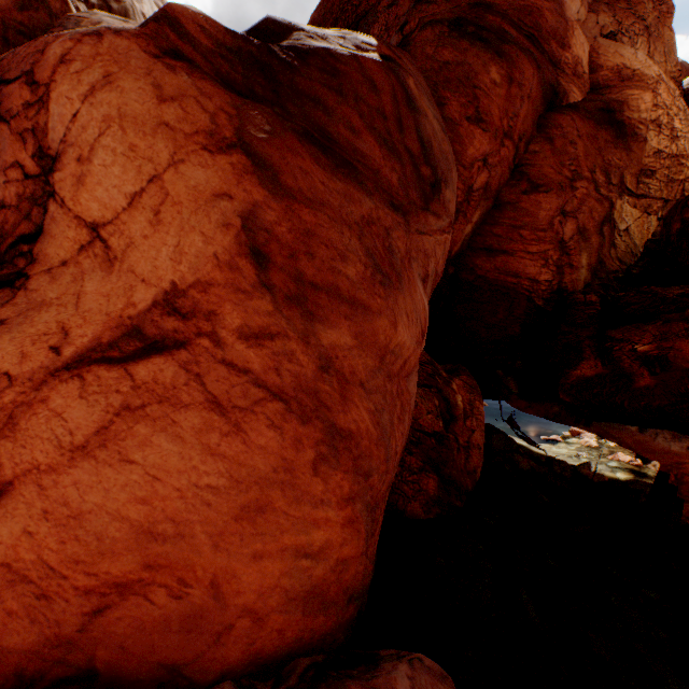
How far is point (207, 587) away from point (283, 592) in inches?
56.7

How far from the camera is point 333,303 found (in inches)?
293

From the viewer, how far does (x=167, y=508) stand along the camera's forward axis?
19.5ft

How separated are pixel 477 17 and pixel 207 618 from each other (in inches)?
921

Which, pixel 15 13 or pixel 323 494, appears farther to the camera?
pixel 15 13

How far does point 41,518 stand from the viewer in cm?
556

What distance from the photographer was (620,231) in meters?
18.0

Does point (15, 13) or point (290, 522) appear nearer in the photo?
point (290, 522)

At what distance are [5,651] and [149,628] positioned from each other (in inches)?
80.9

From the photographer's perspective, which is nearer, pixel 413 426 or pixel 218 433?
pixel 218 433

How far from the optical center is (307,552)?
6.81m

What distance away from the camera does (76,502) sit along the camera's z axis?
5660 millimetres

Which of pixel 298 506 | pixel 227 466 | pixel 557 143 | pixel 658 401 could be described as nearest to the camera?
pixel 227 466

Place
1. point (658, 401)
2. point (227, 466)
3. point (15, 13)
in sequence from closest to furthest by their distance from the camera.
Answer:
point (227, 466), point (15, 13), point (658, 401)

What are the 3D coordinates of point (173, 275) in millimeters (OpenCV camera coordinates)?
(-3202, -1303, 6465)

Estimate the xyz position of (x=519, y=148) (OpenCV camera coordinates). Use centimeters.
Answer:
(832, -934, 1638)

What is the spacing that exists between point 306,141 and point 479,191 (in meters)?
11.3

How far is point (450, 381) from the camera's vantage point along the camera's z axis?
16.2 m

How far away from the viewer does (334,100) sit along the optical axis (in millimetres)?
8852

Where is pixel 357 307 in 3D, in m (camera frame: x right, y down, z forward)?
(0.30, -0.82, 7.58)

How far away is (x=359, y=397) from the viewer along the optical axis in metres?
7.62

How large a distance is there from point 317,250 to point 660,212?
22442 millimetres

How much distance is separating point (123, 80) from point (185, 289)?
4.45m
